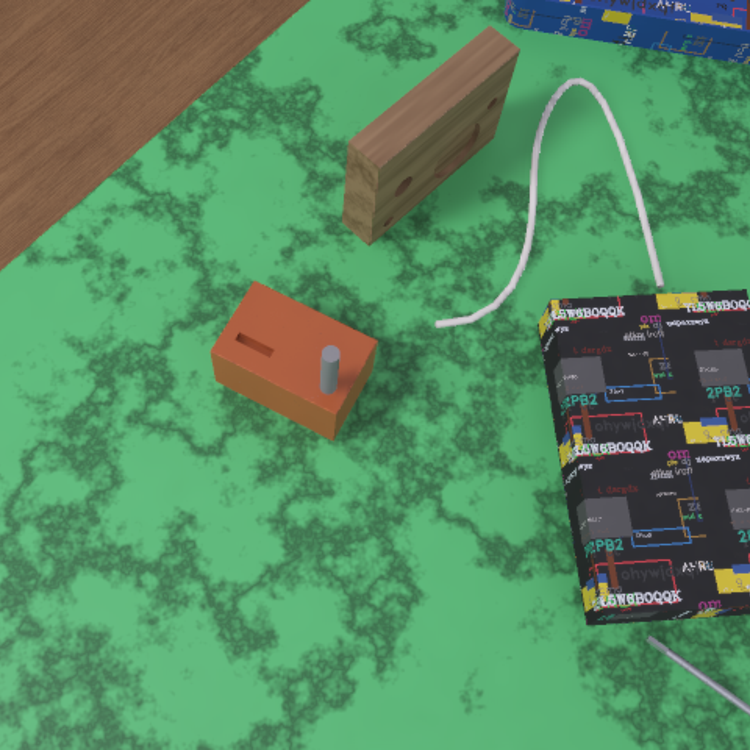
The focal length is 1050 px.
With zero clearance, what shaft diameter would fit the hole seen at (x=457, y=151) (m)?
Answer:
0.035 metres
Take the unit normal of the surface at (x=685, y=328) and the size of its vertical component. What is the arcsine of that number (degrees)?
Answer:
90°
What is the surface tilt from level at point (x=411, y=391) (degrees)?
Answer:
0°
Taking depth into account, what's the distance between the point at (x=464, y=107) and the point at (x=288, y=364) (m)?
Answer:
0.155 metres
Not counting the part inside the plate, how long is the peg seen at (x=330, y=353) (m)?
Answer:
0.038 metres
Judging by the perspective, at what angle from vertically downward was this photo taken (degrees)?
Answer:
23°
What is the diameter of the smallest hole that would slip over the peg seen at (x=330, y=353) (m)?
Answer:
0.008 metres
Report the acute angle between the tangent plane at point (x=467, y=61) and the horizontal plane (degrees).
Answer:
0°
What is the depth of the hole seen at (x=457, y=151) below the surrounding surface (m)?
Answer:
0.003 metres
